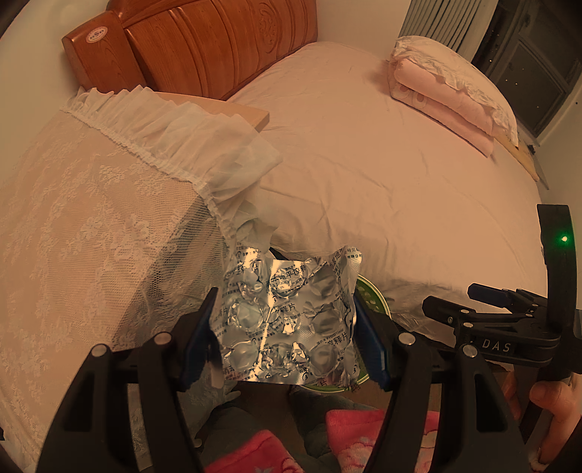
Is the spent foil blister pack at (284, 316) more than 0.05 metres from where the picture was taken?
Yes.
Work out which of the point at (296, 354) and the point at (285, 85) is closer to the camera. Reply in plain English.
It looks like the point at (296, 354) is nearer.
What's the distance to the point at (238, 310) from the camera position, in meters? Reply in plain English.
Estimated at 0.10 metres.
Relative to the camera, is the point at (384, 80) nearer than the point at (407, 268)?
No.
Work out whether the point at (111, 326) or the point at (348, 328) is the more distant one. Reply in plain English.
It's the point at (111, 326).
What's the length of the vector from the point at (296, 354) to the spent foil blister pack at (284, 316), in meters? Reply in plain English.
That's roughly 0.02 metres.
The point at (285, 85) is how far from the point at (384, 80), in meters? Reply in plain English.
It comes to 0.60 metres.
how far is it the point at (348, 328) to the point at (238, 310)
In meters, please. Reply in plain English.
They're about 0.05 metres apart.
